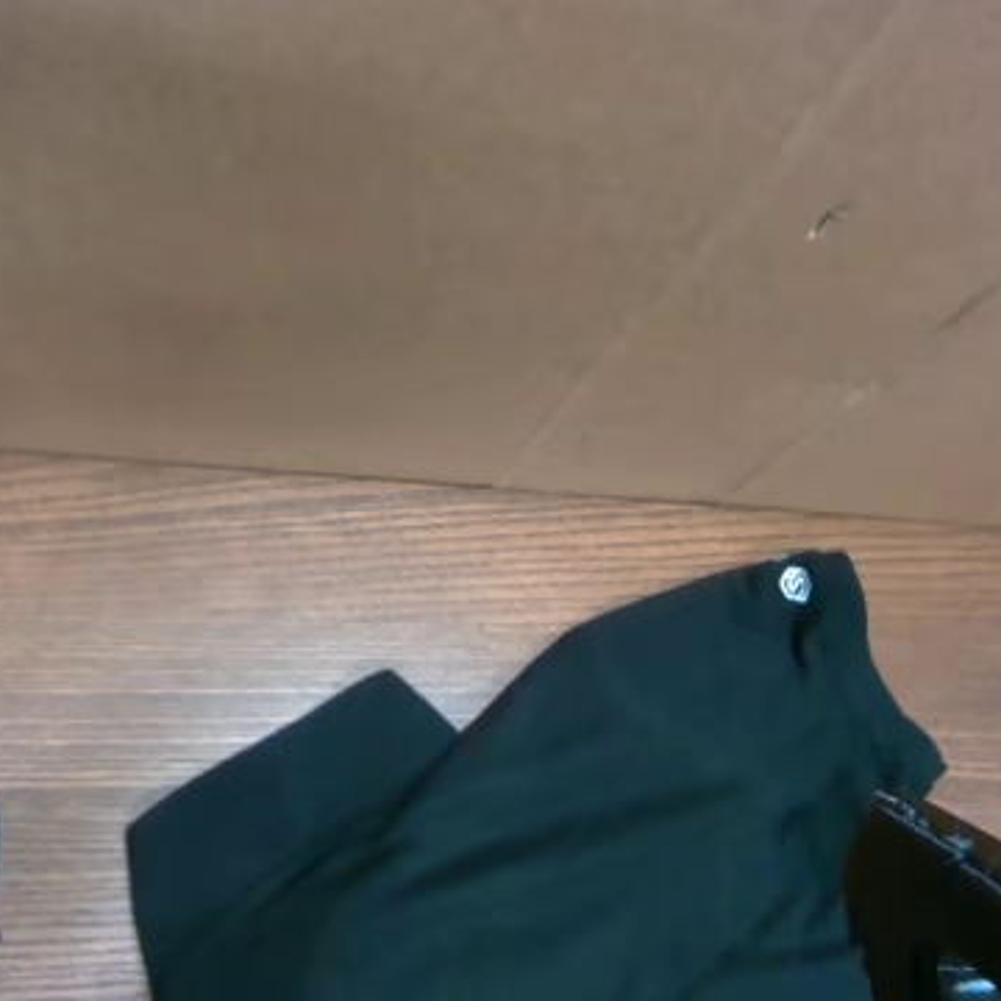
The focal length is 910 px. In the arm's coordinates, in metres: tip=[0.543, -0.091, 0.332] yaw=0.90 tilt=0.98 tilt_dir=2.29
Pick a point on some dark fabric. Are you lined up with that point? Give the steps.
Dark fabric: pixel (588, 849)
Going straight down, the gripper lands at: (214, 946)
Gap right in the picture ≈ 0.173 m
Gap up in the picture ≈ 0.046 m
Picture right, in the arm's axes = (cos(yaw), sin(yaw)) = (cos(0.90), sin(0.90)) = (0.622, 0.783)
Picture up, in the arm's axes = (-sin(yaw), cos(yaw)) = (-0.783, 0.622)
Move = gap right × picture right + gap up × picture up = 0.173 × (0.622, 0.783) + 0.046 × (-0.783, 0.622) = (0.072, 0.164) m
Target = tip + move = (0.543, -0.091) + (0.072, 0.164) = (0.615, 0.073) m
Length of the move = √(0.072² + 0.164²) = 0.179 m
Lined up (within 0.02 m)? 0.179 ≥ 0.02, so no
